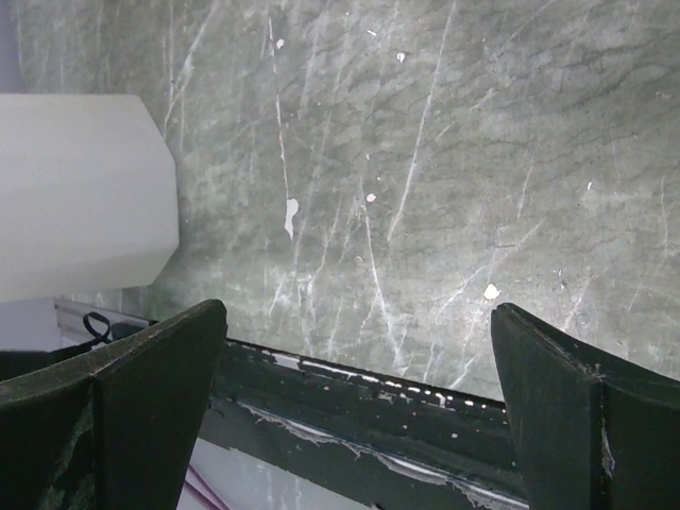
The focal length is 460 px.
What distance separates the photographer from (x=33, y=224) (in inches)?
16.12

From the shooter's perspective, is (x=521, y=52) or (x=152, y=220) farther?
(x=152, y=220)

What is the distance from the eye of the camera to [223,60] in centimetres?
40.0

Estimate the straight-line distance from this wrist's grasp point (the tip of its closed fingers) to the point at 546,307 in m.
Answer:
0.160

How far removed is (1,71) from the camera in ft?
2.205

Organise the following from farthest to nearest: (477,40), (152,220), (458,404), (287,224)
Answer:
(152,220) > (287,224) > (458,404) > (477,40)

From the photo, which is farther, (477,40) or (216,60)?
(216,60)

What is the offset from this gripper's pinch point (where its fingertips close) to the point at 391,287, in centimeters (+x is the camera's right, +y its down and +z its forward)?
(3.1, 0.5, 18.0)

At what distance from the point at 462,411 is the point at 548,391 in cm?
22.8

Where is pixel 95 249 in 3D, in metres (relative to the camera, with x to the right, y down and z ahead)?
(-0.228, -0.006, 0.447)

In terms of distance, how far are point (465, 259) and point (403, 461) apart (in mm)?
168

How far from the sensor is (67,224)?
0.426 metres

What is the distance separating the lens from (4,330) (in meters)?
0.701

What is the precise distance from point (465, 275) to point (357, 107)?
5.43 inches

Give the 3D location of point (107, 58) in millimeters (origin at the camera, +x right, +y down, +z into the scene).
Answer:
(-253, -215, 520)

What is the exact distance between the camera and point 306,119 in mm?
353

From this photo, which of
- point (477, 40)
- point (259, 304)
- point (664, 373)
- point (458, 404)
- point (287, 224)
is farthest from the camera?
point (259, 304)

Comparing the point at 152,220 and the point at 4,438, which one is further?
the point at 152,220

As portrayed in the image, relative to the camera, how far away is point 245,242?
425 millimetres

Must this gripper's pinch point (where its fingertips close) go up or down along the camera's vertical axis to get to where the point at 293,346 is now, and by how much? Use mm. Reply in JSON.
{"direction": "down", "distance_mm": 63}

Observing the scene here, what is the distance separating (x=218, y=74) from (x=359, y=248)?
0.204 meters

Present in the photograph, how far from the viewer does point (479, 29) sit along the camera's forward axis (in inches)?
10.09

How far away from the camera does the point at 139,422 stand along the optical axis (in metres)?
0.100

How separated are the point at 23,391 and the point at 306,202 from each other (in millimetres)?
297

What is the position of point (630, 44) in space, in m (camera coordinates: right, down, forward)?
(0.141, -0.103, 0.211)

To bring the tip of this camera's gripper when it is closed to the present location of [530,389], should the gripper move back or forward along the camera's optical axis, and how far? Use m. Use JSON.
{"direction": "back", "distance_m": 0.040}

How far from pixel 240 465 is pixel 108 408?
0.453 meters
